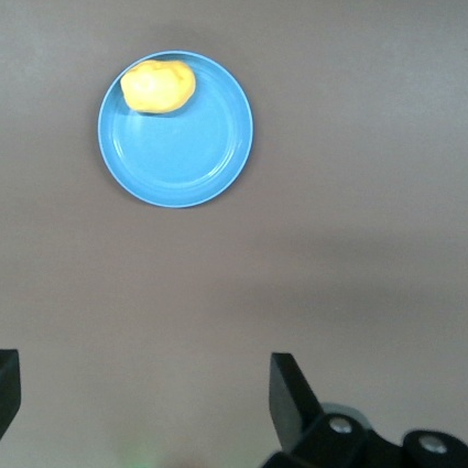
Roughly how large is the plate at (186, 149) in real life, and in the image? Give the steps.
True span ≈ 20.0 cm
Edges: (175, 51), (175, 207)
Span in pixels = 207 − 51 = 156 px
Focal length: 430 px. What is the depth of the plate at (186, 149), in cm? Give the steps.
Depth = focal length × true span / span in pixels = 430 × 20.0 / 156 = 55.1 cm
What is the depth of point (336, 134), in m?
0.56
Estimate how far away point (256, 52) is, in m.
0.55
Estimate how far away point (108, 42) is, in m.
0.55
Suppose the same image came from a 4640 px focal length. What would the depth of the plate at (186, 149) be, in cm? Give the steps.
Depth = focal length × true span / span in pixels = 4640 × 20.0 / 156 = 594.9 cm
